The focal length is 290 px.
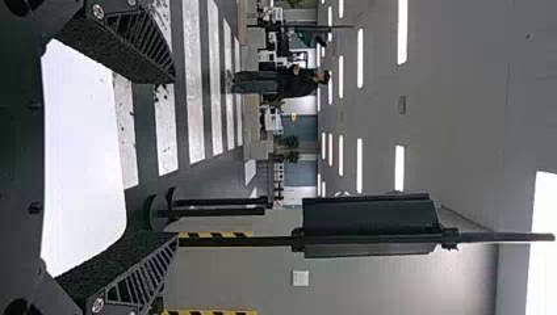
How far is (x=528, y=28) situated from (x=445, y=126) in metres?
1.165

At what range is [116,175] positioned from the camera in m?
0.577

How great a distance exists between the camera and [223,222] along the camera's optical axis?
2.563 m

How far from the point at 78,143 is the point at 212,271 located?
2.068 metres

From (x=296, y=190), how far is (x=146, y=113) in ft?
42.192

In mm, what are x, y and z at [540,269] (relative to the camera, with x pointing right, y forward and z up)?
(1687, 1858, -745)

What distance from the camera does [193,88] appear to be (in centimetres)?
326.0

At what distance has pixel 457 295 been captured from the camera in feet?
7.416

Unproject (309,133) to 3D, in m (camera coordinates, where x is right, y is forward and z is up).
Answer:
(1.343, 14.573, 1.177)

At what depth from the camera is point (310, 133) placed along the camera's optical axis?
14.558 metres

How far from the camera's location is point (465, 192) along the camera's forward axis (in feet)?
8.520

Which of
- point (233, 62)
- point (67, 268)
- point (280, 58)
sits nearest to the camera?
point (67, 268)

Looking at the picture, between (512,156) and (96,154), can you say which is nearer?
(96,154)

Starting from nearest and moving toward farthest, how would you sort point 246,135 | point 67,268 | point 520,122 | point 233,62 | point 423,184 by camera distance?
point 67,268, point 520,122, point 423,184, point 233,62, point 246,135

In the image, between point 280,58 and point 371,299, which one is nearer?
point 371,299

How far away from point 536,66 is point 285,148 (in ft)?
42.157

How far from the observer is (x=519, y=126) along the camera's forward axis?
1.972 m

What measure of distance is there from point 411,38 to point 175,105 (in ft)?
10.113

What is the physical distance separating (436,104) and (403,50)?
49.22 inches

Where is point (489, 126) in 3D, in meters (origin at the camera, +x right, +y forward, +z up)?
(1.657, 2.272, 0.238)

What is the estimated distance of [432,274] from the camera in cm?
225.8

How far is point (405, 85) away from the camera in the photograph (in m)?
3.930

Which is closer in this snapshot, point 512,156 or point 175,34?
point 512,156
